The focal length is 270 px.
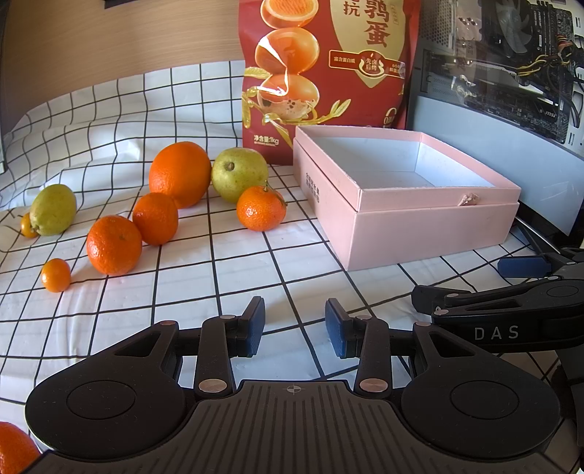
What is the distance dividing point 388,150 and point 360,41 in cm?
16.3

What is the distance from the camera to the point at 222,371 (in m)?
0.067

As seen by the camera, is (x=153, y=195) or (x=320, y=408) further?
(x=153, y=195)

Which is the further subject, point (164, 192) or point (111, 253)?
point (164, 192)

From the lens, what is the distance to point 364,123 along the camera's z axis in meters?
0.351

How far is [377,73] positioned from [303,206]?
22.2cm

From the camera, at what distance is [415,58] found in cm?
36.3

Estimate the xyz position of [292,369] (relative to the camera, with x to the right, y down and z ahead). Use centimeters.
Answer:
(0.0, 7.1, 13.8)

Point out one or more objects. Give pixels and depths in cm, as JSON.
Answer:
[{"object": "checked cloth", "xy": [219, 277], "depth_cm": 19.8}, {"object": "fruits", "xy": [157, 215], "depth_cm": 20.8}]

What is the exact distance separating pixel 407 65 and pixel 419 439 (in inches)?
17.05

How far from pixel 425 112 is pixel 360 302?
1.164 feet

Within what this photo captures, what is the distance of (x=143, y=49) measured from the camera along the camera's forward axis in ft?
1.004

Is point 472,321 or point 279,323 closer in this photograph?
point 472,321

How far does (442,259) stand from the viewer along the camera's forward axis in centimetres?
21.7

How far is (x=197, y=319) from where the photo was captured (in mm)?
165

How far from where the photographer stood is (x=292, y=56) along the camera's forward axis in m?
0.301

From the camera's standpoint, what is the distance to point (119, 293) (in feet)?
0.579

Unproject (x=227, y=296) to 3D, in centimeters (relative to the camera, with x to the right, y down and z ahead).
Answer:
(-4.4, 3.9, 18.2)
